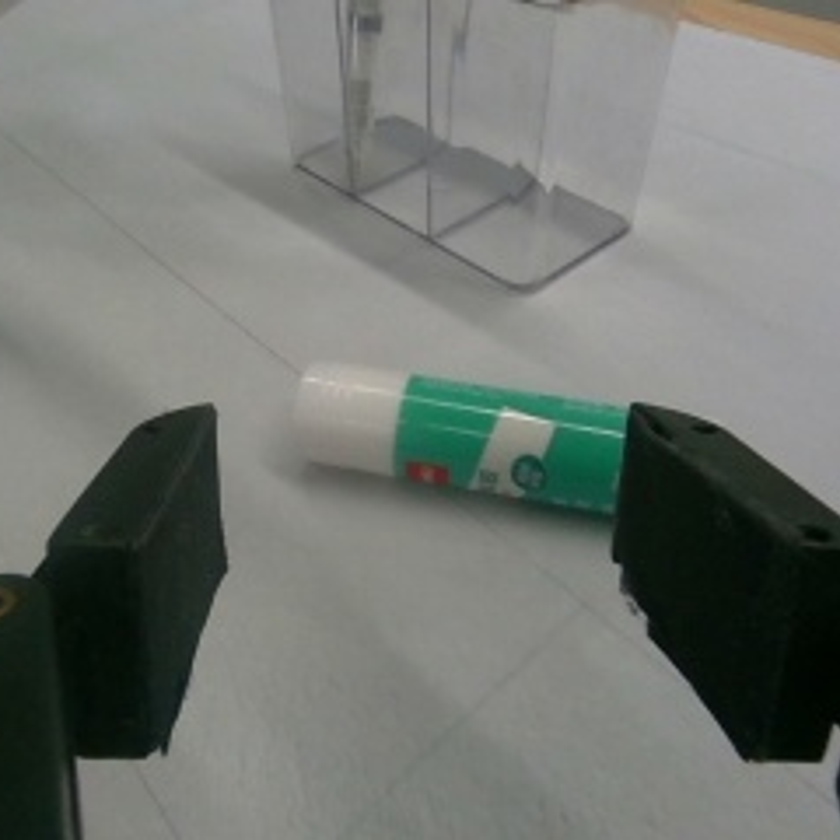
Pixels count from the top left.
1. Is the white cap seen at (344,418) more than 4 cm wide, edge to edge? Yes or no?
no
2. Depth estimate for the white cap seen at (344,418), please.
~17.9 cm
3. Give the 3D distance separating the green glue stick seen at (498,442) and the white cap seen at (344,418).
~3.6 cm
